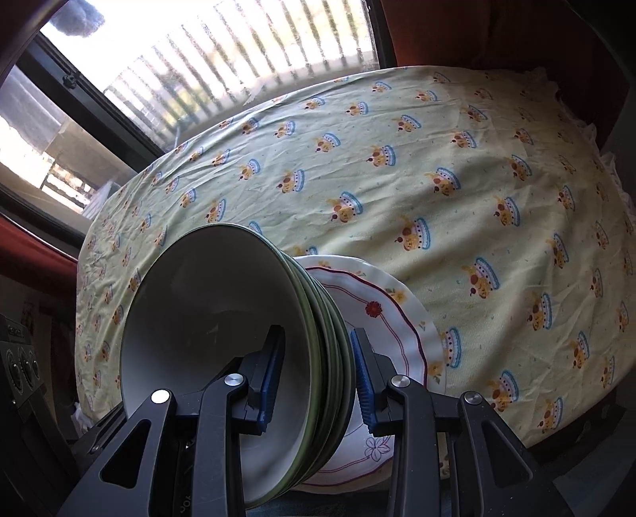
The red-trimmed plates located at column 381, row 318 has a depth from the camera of 6.6 inches.
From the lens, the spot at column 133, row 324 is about 4.4 inches away.
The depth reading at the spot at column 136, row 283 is 12.7 inches.
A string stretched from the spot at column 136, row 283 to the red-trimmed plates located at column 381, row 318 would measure 14.7 inches.
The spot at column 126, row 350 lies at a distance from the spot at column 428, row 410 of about 6.0 inches.
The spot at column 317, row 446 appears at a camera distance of 2.7 inches.
